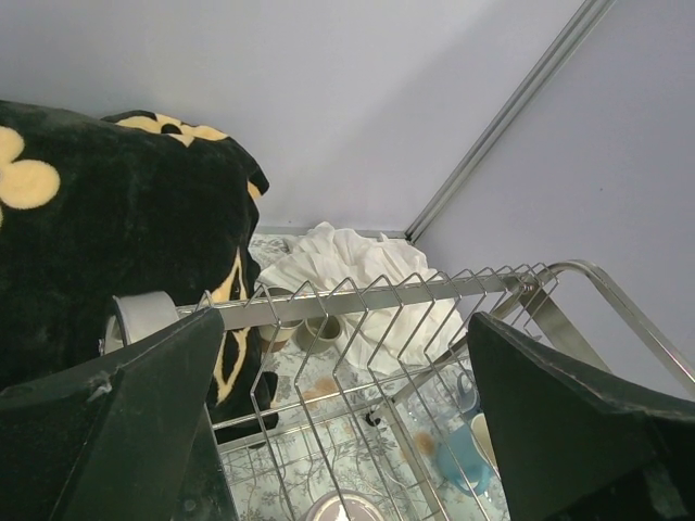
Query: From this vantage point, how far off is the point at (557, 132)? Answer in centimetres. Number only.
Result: 81.1
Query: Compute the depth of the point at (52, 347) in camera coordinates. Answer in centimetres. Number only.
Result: 34.5
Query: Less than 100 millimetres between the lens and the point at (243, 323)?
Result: Nope
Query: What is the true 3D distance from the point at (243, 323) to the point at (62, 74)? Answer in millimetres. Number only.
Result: 463
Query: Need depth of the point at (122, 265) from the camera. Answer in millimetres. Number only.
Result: 379
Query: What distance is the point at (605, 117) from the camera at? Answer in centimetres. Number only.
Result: 74.0
